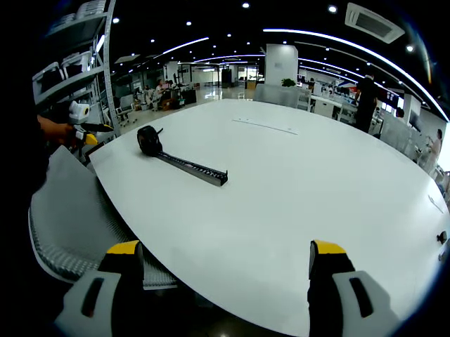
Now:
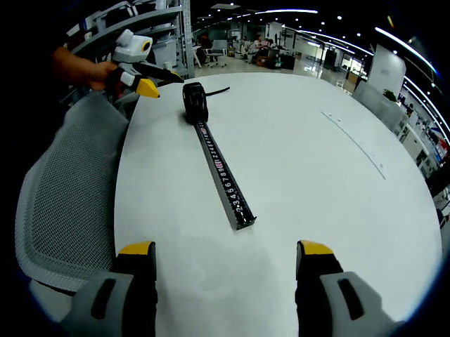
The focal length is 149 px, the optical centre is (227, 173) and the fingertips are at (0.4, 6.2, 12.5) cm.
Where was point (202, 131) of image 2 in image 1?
[165, 156]
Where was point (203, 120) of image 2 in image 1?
[160, 151]
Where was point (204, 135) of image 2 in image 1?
[168, 158]
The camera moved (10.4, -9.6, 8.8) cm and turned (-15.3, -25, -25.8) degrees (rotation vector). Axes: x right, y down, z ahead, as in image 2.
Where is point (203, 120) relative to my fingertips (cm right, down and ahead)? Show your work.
Same point in image 1: (160, 151)
Lens distortion: too large to triangulate
Depth ≈ 31.6 cm
Right of the camera ≈ -5.4 cm
Down from the camera ≈ -12.0 cm
Offset = (right, down, depth) - fingertips = (-5.4, -12.0, 31.6) - (0.4, 6.2, 12.5) = (-5.8, -18.2, 19.1) cm
If I closed now, would that point be between the fingertips? no
